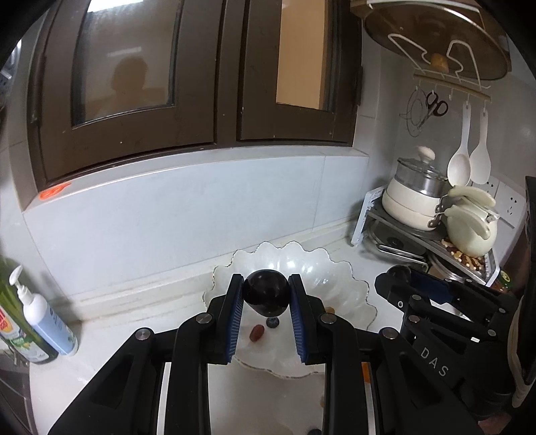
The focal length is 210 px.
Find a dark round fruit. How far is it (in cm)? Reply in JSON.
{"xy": [267, 289], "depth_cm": 10.7}
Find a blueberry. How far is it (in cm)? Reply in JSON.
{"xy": [272, 322], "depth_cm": 32.0}
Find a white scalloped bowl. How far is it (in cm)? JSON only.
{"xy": [328, 280], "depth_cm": 39.4}
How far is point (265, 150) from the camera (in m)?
0.379
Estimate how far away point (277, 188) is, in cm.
39.1
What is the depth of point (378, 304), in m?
0.376
